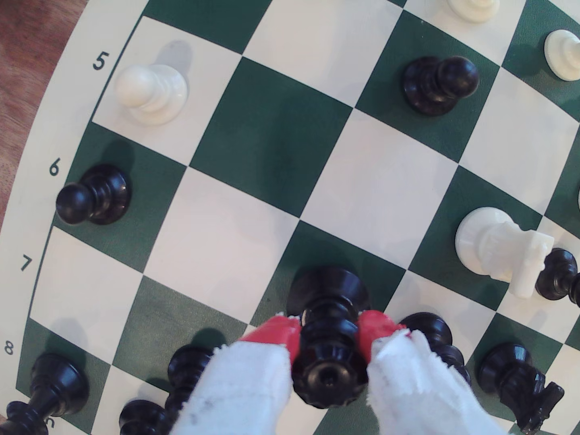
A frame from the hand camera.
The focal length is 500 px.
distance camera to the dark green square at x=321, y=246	15 centimetres
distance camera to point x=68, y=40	14 centimetres
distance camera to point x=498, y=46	14 centimetres
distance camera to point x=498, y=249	13 centimetres
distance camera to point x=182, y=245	15 centimetres
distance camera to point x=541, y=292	15 centimetres
